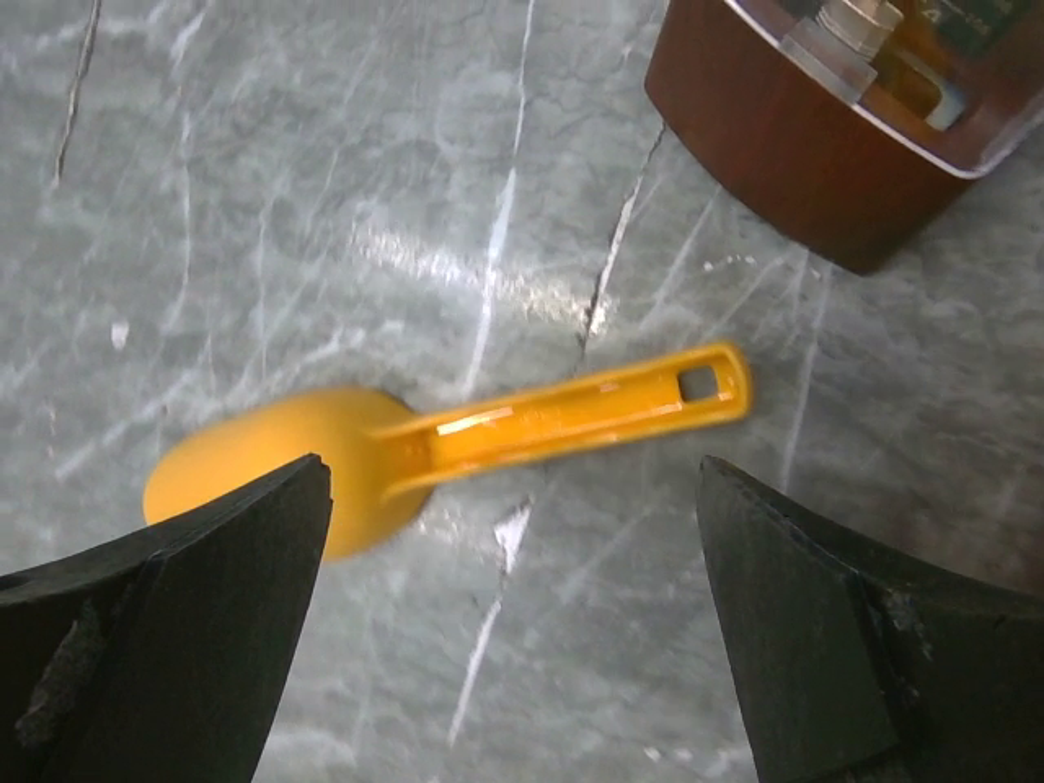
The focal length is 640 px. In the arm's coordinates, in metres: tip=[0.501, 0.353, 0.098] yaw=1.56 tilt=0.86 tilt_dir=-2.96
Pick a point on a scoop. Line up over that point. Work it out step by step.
Scoop: at (385, 452)
Spot straight below the gripper: (553, 441)
Error right in the picture ~ -0.055 m
Error up in the picture ~ -0.005 m
Picture right, in the arm's axes = (cos(yaw), sin(yaw)) = (cos(1.56), sin(1.56)) = (0.011, 1.000)
Picture up, in the arm's axes = (-sin(yaw), cos(yaw)) = (-1.000, 0.011)
Move = error right * picture right + error up * picture up = -0.055 * (0.011, 1.000) + (-0.005) * (-1.000, 0.011) = (0.004, -0.055) m
New position = tip + move = (0.501, 0.353) + (0.004, -0.055) = (0.505, 0.298) m
Distance to move = sqrt(0.004**2 + (-0.055)**2) = 0.055 m
Lined up already (within 0.02 m)? 0.055 >= 0.02, so no
